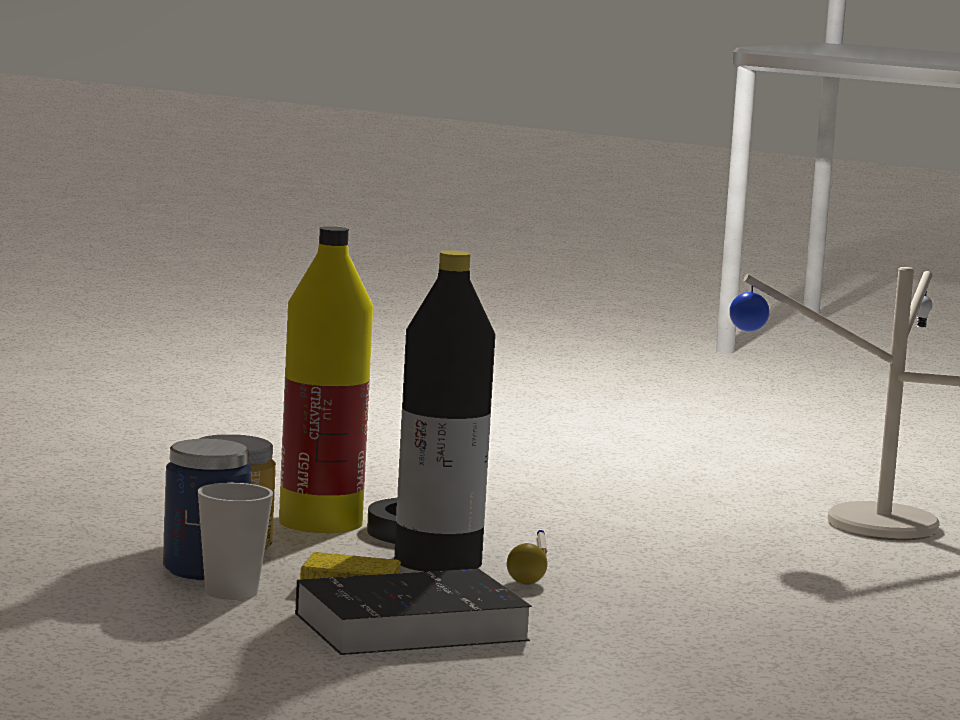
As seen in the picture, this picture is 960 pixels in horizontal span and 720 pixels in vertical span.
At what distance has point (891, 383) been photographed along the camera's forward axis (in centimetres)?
256.9

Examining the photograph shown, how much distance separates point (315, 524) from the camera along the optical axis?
2441 millimetres

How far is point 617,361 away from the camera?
3485 millimetres

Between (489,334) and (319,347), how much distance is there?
20.2 cm

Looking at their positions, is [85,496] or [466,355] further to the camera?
[85,496]

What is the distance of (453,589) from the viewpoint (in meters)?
2.152

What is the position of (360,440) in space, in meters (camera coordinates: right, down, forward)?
(-0.123, 0.083, 2.447)

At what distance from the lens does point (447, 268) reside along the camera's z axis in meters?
2.295

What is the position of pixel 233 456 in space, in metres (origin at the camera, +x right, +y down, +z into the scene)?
(-0.233, 0.091, 2.236)

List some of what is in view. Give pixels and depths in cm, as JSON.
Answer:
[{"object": "bottle", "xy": [326, 393], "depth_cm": 241.5}, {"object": "ball", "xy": [527, 563], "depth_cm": 227.8}]

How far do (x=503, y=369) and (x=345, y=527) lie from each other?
3.122 ft

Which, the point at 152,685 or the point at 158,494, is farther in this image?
the point at 158,494

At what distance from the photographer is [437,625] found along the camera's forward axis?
2.083 m

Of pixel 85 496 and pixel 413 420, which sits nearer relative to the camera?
pixel 413 420

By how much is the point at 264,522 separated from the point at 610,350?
1.445 m

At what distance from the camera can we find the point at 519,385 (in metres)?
3.266

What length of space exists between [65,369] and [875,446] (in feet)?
3.552

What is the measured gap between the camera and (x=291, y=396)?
2.432 m
